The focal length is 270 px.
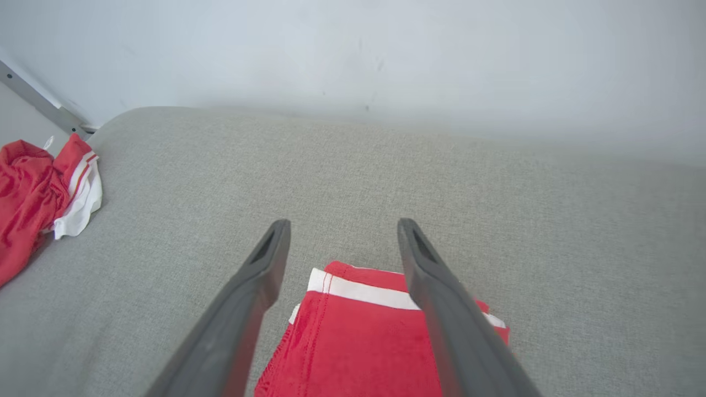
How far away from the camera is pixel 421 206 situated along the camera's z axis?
292mm

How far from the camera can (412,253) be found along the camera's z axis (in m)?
0.088

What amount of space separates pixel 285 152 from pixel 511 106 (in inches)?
14.78

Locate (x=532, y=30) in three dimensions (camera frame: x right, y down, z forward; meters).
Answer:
(0.240, -0.220, 0.347)

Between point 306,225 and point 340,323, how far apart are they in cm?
12.1

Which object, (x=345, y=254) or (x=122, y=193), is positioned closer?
(x=345, y=254)

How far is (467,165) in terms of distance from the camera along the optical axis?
326 mm

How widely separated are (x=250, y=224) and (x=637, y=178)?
1.467 feet

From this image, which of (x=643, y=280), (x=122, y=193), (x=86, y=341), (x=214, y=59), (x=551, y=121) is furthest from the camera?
(x=214, y=59)

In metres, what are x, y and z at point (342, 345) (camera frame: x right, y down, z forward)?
(-0.007, 0.105, 0.188)

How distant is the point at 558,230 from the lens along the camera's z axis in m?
0.265

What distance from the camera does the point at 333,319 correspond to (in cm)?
19.6

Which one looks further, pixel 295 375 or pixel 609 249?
pixel 609 249

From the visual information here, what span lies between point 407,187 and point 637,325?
235 mm

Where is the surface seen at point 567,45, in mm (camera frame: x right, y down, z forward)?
(289, -203, 348)

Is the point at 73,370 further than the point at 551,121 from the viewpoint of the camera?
No

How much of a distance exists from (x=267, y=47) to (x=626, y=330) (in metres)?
0.598

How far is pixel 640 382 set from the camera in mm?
193

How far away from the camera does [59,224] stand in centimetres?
32.0

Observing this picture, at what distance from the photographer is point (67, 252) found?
316mm

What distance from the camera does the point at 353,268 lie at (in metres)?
0.230

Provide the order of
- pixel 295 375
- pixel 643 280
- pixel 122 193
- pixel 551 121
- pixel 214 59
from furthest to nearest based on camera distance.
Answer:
pixel 214 59 → pixel 551 121 → pixel 122 193 → pixel 643 280 → pixel 295 375

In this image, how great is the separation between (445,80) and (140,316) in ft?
1.673
